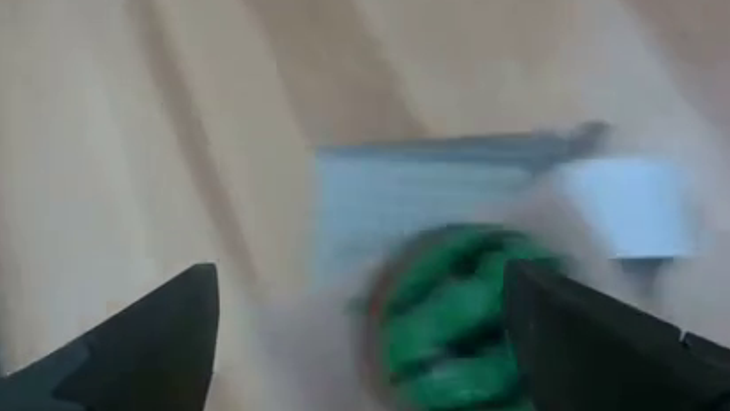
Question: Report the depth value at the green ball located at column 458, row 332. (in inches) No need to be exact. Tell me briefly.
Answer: About 5 inches.

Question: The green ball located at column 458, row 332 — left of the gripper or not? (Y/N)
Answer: N

